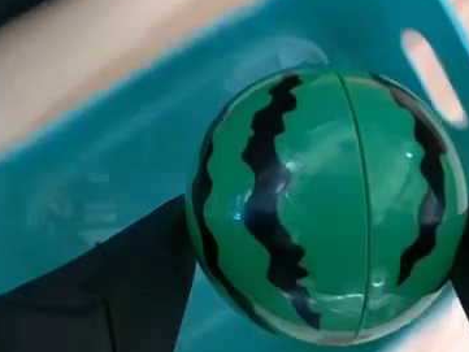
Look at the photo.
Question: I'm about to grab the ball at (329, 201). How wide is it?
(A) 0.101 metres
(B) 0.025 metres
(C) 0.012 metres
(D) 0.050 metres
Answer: D

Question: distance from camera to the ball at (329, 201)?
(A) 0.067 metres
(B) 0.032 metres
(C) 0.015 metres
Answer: A

